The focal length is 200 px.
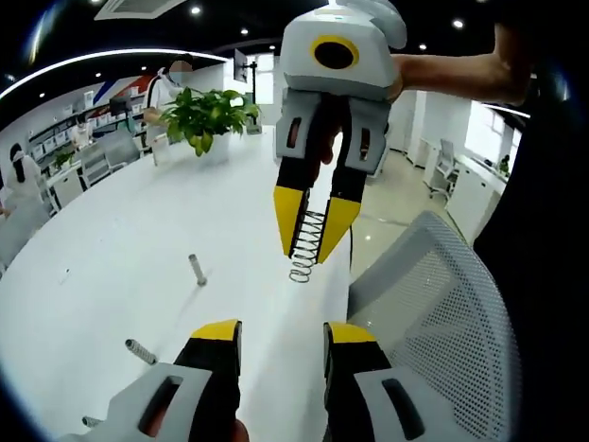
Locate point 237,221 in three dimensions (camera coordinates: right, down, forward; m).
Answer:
(-0.122, -0.001, 0.421)

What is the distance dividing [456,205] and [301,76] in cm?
281.5

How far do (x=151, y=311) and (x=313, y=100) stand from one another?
0.327 meters

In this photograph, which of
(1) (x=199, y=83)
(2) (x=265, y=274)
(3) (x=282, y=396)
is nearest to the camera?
(3) (x=282, y=396)

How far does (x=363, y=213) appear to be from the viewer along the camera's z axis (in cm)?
210.9

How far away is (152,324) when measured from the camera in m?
0.202

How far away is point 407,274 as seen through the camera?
0.218 meters

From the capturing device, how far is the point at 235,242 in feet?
1.189

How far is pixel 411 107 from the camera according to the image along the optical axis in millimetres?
4070

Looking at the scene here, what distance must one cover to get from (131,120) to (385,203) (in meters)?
4.837

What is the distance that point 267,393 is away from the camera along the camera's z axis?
156mm

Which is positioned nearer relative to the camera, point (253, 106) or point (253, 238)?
point (253, 238)

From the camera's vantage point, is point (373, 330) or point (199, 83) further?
point (199, 83)

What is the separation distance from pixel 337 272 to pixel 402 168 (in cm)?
426.9

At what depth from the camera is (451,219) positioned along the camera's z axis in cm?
211.7

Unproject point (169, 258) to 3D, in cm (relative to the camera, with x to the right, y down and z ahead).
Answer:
(-22.8, 6.7, 31.1)

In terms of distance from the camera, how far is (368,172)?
0.414 feet

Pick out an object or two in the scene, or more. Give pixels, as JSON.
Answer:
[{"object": "grey mesh chair", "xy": [442, 308]}]
